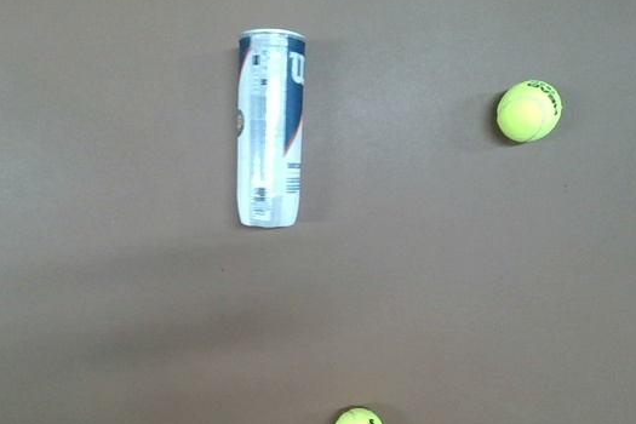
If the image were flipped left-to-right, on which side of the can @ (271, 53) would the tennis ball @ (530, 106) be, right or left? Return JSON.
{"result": "left"}
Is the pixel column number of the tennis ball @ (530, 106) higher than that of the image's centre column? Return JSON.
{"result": "yes"}
